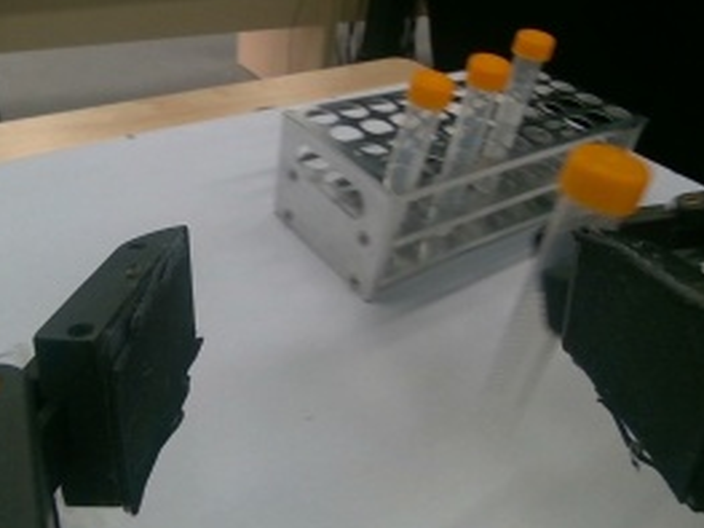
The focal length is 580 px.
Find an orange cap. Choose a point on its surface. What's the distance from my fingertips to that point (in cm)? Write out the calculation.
Where the fingertips would meet: pixel (373, 290), depth ≈ 11.2 cm
Orange cap: pixel (606, 175), depth ≈ 14.5 cm
Forward = object depth - fingertip depth = 14.5 - 11.2 = 3.3 cm
Right of the fingertips ≈ 6.2 cm
Down from the fingertips ≈ -2.7 cm
Straight-line distance = sqrt(forward^2 + right^2 + down^2) = sqrt(3.3^2 + 6.2^2 + (-2.7)^2) = 7.5 cm
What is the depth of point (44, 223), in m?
0.351
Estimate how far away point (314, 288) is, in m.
0.336
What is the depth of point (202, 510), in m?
0.225
